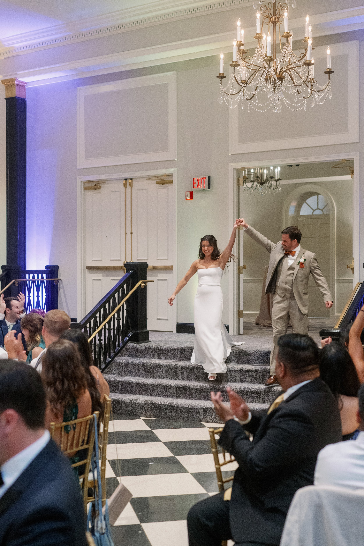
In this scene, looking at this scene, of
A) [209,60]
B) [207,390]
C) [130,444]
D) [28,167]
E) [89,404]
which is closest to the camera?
[89,404]

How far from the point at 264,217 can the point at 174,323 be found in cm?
432

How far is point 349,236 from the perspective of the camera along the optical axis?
1011cm

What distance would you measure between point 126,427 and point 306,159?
407 centimetres

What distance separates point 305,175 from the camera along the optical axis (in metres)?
10.5

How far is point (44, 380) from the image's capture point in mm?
2312

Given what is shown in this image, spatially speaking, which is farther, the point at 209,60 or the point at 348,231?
the point at 348,231

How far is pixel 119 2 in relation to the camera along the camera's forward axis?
710cm

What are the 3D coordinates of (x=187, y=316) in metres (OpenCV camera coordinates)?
(0.08, 0.64, 7.57)

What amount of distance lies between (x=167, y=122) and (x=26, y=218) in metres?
2.88

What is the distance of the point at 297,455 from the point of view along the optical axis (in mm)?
1784

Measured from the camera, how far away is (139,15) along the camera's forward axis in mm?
7254

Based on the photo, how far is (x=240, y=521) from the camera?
1862 millimetres

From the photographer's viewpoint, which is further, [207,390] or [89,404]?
[207,390]

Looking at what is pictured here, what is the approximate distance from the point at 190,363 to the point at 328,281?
5.46 m

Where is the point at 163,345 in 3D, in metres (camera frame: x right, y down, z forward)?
(-0.22, 0.87, 6.21)

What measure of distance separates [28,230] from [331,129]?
508cm

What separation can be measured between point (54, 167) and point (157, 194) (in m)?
1.98

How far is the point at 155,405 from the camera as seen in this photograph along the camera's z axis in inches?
211

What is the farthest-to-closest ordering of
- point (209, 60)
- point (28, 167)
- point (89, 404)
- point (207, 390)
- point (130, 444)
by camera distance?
point (28, 167)
point (209, 60)
point (207, 390)
point (130, 444)
point (89, 404)

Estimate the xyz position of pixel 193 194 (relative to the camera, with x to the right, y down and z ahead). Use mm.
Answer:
(168, -1133, 7484)

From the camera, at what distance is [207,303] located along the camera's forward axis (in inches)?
222

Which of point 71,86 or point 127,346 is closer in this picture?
point 127,346
